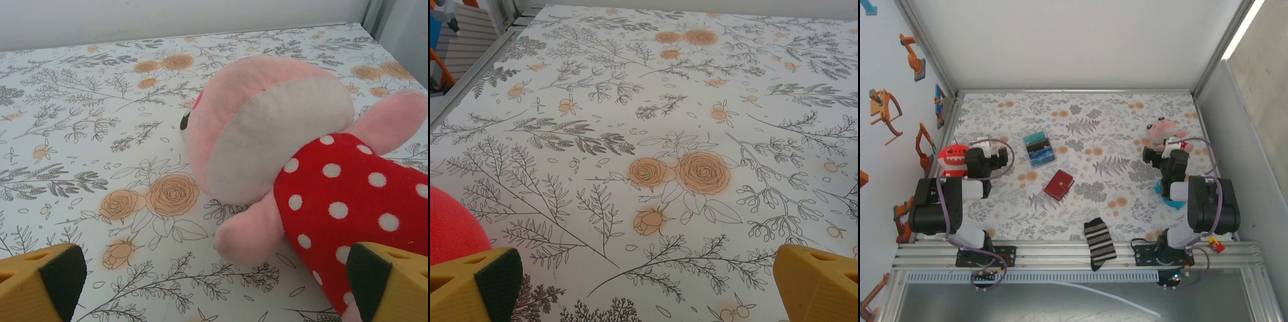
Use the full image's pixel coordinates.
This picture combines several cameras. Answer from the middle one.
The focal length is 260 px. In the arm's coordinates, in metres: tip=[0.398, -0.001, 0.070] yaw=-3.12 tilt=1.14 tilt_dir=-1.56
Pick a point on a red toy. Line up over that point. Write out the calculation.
Red toy: pixel (451, 228)
Spot straight below the gripper: (645, 300)
Gap right in the image ≈ -0.082 m
Gap up in the image ≈ 0.016 m
Image right, in the arm's axes = (cos(yaw), sin(yaw)) = (cos(-3.12), sin(-3.12)) = (-1.000, -0.022)
Image up, in the arm's axes = (-sin(yaw), cos(yaw)) = (0.022, -1.000)
Move = gap right · image right + gap up · image up = -0.082 · (-1.000, -0.022) + 0.016 · (0.022, -1.000) = (0.082, -0.014) m
Goal = tip + move = (0.398, -0.001) + (0.082, -0.014) = (0.480, -0.015) m
Length of the move = √(0.082² + (-0.014)²) = 0.083 m
Already lined up (within 0.02 m)? 0.083 ≥ 0.02, so no
